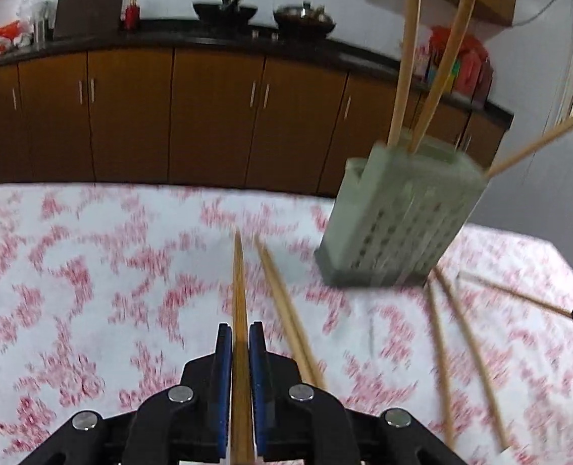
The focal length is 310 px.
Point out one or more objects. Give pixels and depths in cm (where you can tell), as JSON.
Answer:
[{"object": "wooden chopstick", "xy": [240, 290]}, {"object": "grey-green perforated utensil holder", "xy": [399, 225], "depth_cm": 26.0}]

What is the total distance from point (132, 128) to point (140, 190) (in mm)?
1114

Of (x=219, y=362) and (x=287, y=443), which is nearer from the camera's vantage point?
(x=287, y=443)

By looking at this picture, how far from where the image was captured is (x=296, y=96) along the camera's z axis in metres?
1.316

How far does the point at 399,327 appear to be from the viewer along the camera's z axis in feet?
0.903

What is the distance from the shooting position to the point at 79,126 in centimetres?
114.9

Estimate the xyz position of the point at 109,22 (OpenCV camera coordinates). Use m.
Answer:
(-0.929, -1.228, 1.252)

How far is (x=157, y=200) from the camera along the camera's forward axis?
335 millimetres

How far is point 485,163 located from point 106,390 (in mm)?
2200

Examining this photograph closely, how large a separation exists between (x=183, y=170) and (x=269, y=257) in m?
1.266

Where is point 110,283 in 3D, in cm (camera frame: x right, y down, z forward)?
(-15.0, 4.3, 23.4)

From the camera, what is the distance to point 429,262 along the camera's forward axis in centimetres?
30.9

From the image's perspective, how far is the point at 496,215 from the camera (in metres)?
1.718

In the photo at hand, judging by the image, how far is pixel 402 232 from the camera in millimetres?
267

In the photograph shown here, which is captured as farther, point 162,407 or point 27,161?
point 27,161

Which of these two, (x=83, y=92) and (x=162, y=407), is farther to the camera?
(x=83, y=92)

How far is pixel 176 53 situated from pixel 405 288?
124.7cm

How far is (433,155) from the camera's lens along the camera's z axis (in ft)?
0.931
